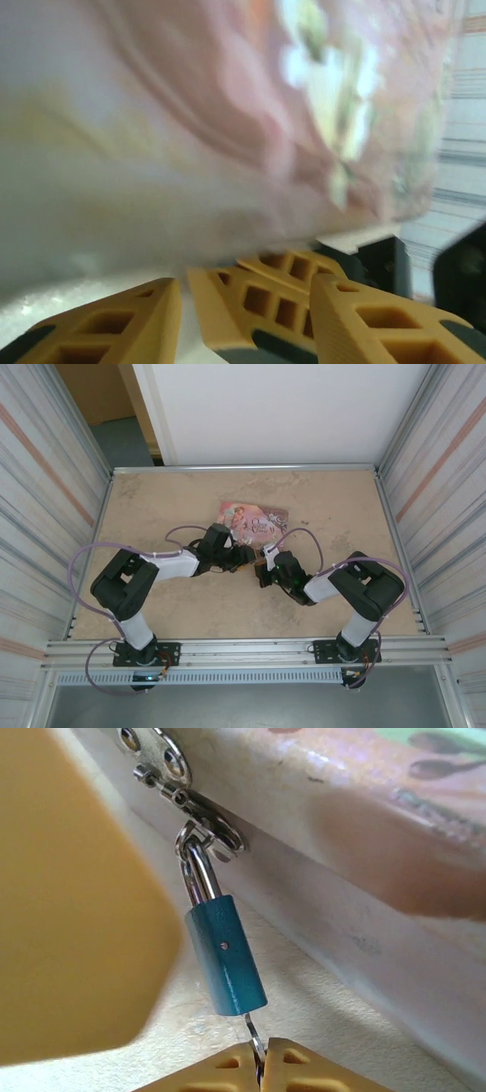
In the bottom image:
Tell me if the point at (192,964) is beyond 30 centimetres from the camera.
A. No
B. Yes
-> A
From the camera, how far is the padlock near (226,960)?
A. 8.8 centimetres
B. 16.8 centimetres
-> A
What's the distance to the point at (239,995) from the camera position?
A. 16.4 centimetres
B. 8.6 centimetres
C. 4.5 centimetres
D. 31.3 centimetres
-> B
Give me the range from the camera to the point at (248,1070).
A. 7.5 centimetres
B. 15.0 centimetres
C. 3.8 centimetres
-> A
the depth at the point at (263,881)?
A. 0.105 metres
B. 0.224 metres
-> A
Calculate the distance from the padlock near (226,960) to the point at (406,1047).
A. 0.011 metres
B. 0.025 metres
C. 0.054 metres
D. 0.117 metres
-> C
